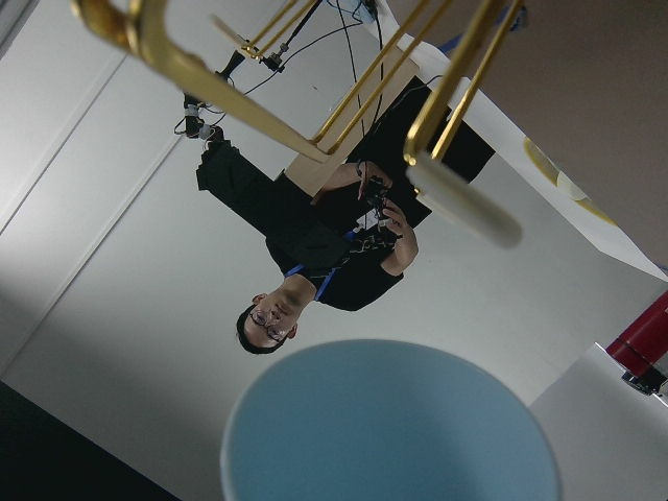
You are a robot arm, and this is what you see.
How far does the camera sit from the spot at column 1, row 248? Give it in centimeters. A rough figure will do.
About 253 cm.
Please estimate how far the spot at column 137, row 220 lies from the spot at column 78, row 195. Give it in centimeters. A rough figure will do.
Around 31 cm, point to point.
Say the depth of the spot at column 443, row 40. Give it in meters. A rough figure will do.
I'd estimate 0.52 m.
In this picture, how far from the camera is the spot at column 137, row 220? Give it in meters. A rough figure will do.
2.51 m.
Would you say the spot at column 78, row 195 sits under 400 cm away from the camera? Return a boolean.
true
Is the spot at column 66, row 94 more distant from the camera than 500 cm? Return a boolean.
false
